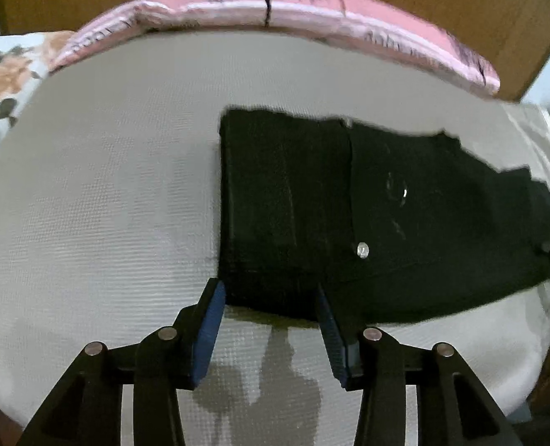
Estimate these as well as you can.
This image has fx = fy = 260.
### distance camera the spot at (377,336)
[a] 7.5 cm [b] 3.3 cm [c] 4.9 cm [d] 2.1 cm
[a]

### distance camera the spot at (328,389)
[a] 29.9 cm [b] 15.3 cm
[b]

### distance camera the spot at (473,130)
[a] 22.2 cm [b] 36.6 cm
[b]

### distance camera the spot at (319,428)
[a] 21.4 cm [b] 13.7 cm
[b]

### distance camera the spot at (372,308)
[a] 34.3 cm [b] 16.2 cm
[b]

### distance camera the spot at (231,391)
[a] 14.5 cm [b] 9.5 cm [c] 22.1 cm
[a]

